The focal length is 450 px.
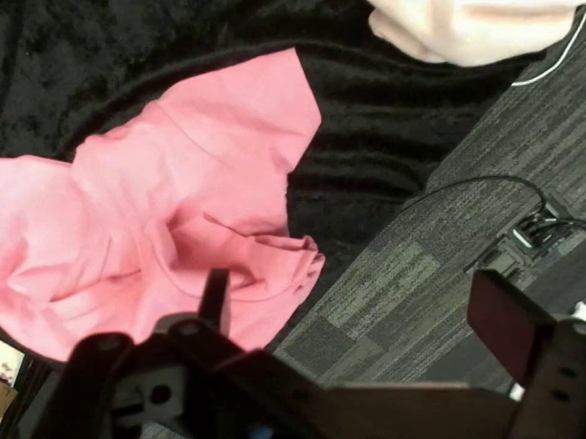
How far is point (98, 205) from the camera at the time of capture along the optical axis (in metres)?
0.249

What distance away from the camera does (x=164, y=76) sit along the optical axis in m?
0.260

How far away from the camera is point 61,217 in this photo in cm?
28.0

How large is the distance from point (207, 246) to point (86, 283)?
0.076 metres

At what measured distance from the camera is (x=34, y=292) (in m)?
0.292

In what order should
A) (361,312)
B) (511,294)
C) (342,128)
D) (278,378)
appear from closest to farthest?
(278,378) → (511,294) → (342,128) → (361,312)

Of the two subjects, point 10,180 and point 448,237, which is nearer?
point 10,180

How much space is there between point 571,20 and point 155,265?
226 millimetres

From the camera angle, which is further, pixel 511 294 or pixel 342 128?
pixel 342 128

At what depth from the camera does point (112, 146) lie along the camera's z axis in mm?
241

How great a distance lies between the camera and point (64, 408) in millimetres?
84

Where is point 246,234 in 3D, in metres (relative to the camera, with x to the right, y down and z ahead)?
(-0.028, 0.009, 0.268)

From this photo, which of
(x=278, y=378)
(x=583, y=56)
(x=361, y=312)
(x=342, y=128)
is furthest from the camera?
(x=361, y=312)

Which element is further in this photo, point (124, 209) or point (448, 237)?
point (448, 237)

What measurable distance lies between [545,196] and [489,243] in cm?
19.1

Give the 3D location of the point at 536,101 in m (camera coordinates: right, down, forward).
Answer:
(0.608, -0.296, 1.162)

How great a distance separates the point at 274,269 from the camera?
257 millimetres

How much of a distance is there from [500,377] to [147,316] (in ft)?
4.969

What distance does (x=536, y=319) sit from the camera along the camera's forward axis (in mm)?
129

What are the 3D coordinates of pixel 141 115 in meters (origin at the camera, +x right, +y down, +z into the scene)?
(-0.085, -0.058, 0.245)

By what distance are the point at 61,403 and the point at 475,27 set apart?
206mm

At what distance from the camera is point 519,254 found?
132.2 centimetres
